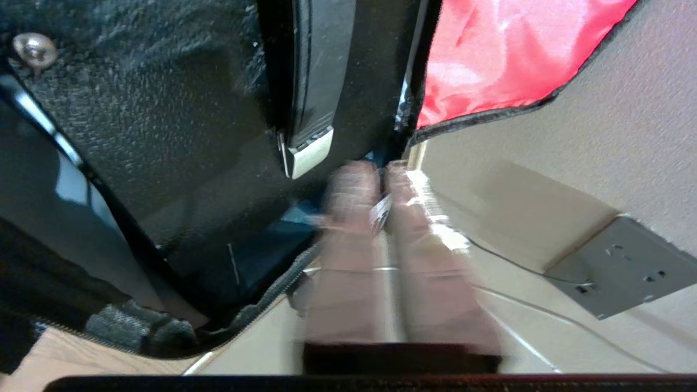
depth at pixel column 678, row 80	0.271 m.
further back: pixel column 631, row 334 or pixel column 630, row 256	Pixel column 631, row 334.
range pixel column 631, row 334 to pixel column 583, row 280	0.092 m.
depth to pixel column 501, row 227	0.531 m.
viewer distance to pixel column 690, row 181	0.304 m.
